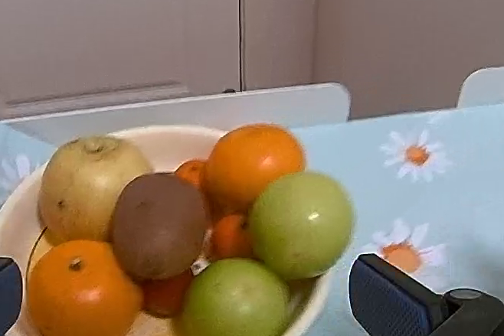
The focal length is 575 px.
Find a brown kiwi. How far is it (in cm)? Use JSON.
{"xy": [160, 224], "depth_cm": 28.2}
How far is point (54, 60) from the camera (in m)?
1.36
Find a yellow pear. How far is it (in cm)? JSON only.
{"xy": [89, 187], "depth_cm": 31.7}
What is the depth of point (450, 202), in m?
0.38
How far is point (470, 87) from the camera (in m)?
0.44
